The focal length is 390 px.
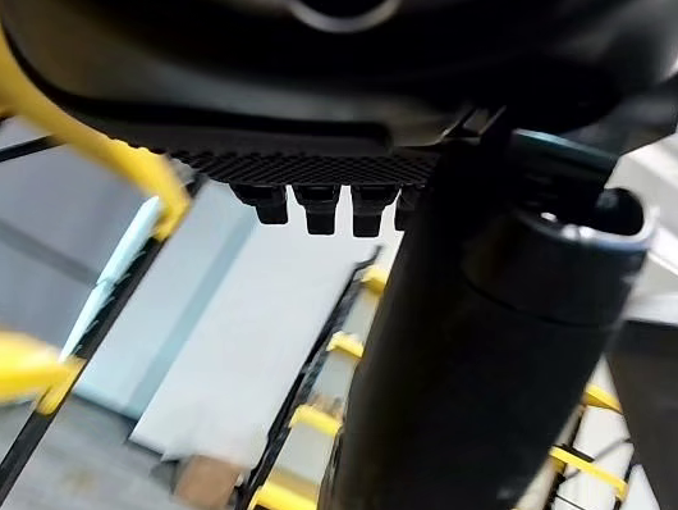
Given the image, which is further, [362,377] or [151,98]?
[362,377]

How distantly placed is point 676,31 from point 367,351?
0.213 feet

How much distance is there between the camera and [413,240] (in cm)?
6.5

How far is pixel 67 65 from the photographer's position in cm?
5.1

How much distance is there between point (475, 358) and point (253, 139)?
0.048m

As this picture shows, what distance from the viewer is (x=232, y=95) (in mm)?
53

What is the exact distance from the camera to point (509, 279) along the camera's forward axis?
0.178 feet

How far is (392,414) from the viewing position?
2.63 inches

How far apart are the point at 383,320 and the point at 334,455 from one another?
0.036 metres

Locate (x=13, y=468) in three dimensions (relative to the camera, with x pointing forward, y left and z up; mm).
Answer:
(671, 555, -363)

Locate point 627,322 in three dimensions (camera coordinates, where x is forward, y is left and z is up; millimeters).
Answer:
(81, -62, -14)

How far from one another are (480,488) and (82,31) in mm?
90

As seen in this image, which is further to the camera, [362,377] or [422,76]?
[362,377]

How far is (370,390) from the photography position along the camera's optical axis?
0.071 meters

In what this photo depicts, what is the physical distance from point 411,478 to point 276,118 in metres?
0.065

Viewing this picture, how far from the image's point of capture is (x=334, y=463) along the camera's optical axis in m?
0.084

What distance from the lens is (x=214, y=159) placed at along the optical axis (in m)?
0.082

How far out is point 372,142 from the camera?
0.193 feet

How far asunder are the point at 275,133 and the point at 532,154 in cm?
3.7

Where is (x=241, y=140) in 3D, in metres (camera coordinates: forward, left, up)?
(0.061, 0.015, 0.018)

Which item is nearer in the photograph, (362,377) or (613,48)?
(613,48)
